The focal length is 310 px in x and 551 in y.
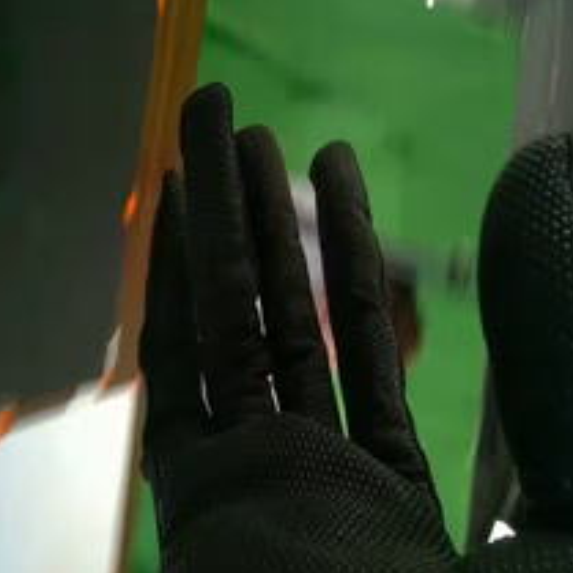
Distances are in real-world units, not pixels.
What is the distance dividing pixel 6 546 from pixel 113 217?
0.154 meters

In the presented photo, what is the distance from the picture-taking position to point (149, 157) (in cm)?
31.9

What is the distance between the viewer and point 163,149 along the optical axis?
0.342 m

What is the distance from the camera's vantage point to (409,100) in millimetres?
770

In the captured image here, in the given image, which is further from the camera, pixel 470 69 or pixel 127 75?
pixel 470 69

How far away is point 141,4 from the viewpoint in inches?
10.96

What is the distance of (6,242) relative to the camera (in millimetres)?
189

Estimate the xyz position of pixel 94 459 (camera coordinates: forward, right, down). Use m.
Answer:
(0.317, -0.197, 0.099)

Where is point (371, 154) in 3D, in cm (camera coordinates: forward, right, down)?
(77.1, 21.3, -18.6)

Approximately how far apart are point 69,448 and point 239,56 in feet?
1.976

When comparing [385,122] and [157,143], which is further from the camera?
[385,122]

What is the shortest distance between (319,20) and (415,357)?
1.905 feet

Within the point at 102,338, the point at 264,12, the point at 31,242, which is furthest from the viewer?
the point at 264,12

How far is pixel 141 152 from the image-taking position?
1.001ft

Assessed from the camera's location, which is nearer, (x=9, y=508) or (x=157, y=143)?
(x=9, y=508)

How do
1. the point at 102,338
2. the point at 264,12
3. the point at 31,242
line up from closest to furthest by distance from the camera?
the point at 31,242 < the point at 102,338 < the point at 264,12

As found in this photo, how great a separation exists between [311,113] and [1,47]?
62.7 cm

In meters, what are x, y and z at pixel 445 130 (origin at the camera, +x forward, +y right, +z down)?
(0.796, 0.414, -0.229)

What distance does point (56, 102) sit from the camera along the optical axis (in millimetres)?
210

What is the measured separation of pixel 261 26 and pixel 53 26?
1.829 ft

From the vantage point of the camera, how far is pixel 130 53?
0.273 meters

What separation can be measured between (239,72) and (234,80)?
0.019m

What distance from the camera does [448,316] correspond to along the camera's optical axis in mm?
865
